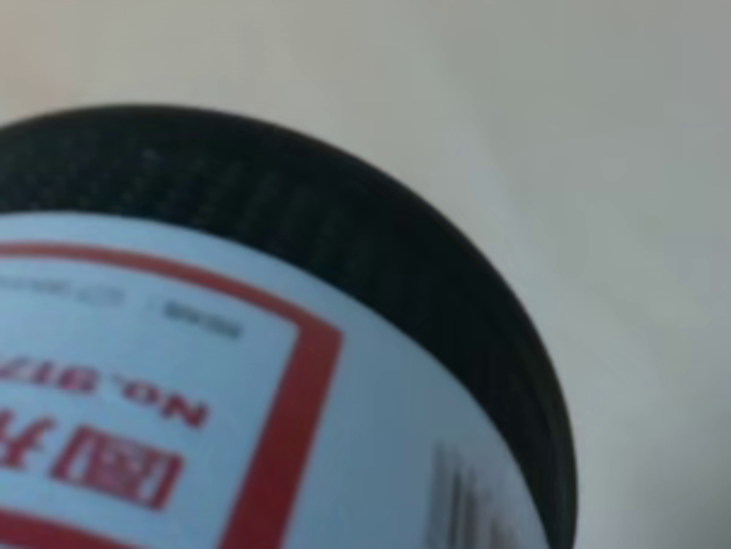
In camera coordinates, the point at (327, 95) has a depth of 36.2cm.
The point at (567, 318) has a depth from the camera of 35.8cm.
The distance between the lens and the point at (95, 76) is 36.8cm.
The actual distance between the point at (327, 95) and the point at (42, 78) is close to 6.8cm.
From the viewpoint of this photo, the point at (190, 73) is 36.5cm away.
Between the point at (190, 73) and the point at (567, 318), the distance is 10.9cm.
